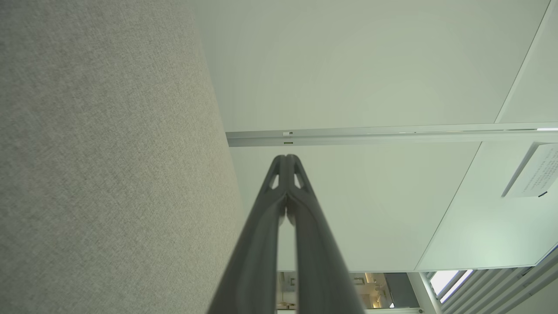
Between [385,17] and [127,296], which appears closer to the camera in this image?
[127,296]

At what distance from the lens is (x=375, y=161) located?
0.855 m

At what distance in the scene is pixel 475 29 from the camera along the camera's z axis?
1.872ft

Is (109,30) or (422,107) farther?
(422,107)

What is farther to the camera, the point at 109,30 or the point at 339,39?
the point at 339,39

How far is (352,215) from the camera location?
1.040 metres

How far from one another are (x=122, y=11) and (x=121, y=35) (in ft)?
0.072

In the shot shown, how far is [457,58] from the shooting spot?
2.030 feet

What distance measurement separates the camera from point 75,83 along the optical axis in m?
0.139

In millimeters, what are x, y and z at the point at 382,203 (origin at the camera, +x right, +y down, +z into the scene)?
(476, 247, 983)

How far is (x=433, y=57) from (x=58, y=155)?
0.824 metres

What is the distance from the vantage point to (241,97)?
71.9cm

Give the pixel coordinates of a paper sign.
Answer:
(529, 170)

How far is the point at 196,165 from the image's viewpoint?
304mm

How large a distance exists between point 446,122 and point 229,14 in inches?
31.22

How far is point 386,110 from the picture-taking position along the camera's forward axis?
2.385 feet

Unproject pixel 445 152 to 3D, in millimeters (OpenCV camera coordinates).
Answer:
(647, 13, 820)

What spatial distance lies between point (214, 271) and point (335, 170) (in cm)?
64.6
